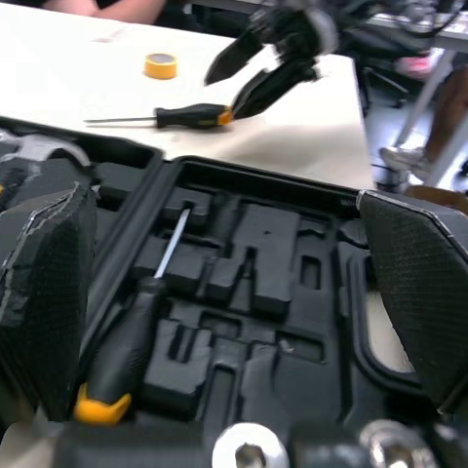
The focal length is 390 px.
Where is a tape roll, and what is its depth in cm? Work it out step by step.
Pixel: (161, 65)
Edges: (144, 66), (176, 66)
Apparent span = 176 − 144 = 32 px
True span ≈ 4.4 cm
Distance from the camera = focal length × true span / apparent span = 390 × 4.4 / 32 = 53.6 cm
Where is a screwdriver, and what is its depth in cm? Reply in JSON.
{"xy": [120, 363], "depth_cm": 18.1}
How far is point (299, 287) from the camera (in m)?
0.249
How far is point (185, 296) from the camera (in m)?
0.234
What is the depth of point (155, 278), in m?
0.224
